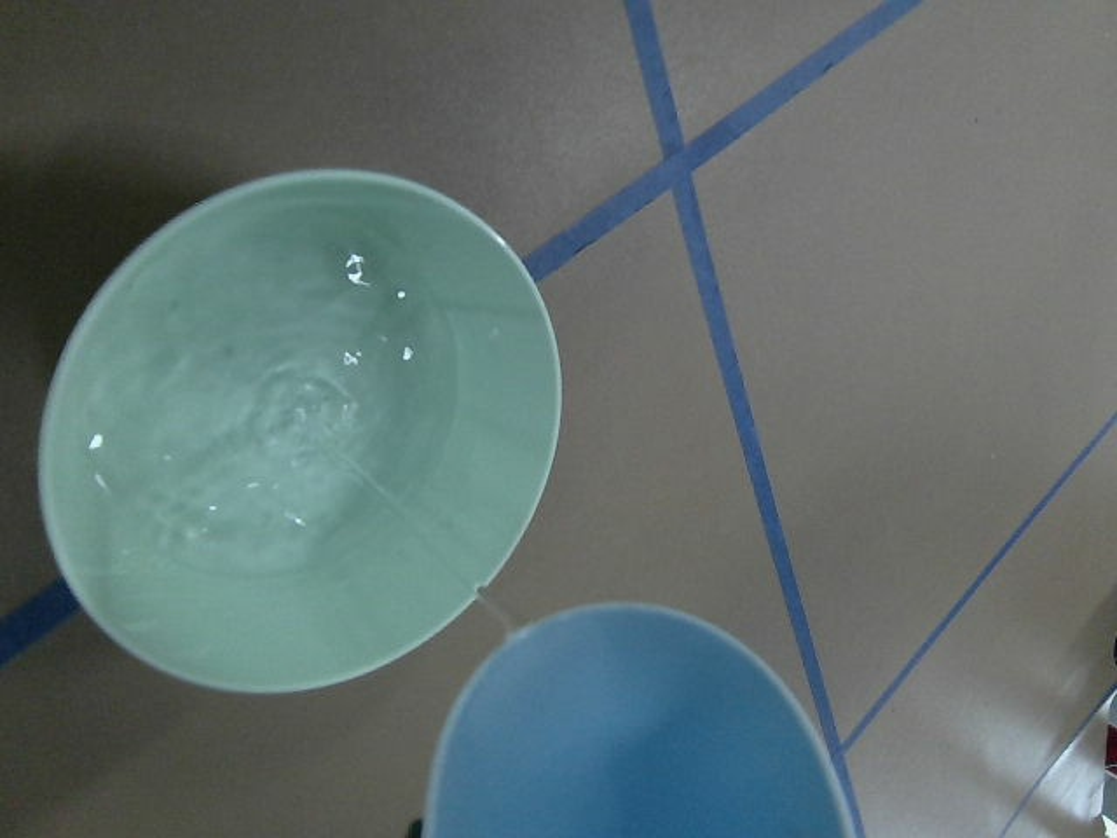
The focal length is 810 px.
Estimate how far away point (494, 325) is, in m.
0.22
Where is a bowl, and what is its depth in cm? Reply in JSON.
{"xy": [301, 419], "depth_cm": 21.7}
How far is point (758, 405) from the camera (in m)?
0.34
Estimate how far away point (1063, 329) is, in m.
0.51
